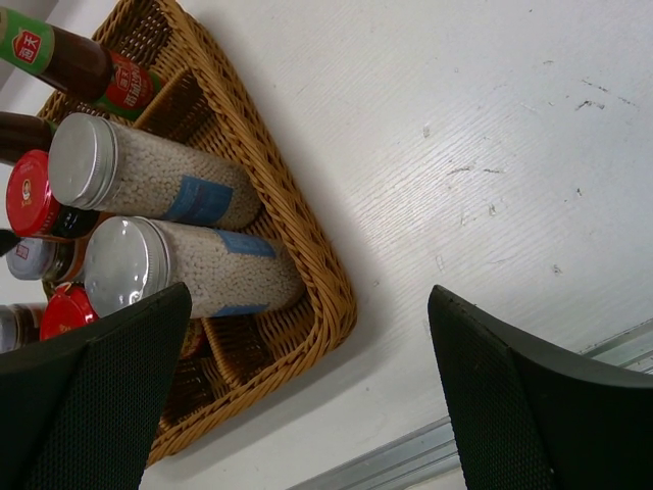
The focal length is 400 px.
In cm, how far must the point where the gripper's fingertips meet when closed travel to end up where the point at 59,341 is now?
8.1

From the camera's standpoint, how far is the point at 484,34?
0.925 ft

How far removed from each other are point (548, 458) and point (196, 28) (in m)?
0.430

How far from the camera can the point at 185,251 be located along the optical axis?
8.58 inches

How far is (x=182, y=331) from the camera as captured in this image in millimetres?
140

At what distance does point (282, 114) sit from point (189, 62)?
88 millimetres

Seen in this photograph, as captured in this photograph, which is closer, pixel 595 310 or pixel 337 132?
pixel 595 310

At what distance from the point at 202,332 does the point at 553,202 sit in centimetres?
27.4

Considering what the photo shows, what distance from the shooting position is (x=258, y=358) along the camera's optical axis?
0.332 m

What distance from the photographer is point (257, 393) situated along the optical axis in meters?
0.277

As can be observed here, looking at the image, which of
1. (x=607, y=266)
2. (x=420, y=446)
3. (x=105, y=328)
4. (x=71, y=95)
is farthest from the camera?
(x=71, y=95)

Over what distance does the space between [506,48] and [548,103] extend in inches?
1.98

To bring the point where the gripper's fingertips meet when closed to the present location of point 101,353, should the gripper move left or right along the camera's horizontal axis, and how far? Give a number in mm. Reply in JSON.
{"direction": "left", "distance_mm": 44}

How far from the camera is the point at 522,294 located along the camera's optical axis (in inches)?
10.23

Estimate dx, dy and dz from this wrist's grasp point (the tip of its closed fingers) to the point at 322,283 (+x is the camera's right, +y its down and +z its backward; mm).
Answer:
(4, 4, -111)

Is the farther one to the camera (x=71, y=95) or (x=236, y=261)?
(x=71, y=95)

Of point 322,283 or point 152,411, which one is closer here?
point 152,411

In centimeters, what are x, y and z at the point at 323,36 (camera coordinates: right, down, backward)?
(-0.3, -18.8, -34.7)

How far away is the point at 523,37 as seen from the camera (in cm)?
26.9

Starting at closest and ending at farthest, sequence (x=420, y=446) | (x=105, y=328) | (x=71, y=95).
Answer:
(x=105, y=328) → (x=420, y=446) → (x=71, y=95)

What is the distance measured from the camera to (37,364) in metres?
0.074

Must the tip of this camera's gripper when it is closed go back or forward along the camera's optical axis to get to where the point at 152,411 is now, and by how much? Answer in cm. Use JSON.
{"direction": "back", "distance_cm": 3.3}

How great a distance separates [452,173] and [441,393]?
6.18 inches

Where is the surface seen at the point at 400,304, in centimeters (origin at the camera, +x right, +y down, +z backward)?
(5.5, 4.0, -29.9)

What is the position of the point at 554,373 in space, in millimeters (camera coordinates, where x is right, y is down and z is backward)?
(42, 22, -73)

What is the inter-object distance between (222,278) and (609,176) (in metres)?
0.243

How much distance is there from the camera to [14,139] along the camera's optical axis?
35.5 cm
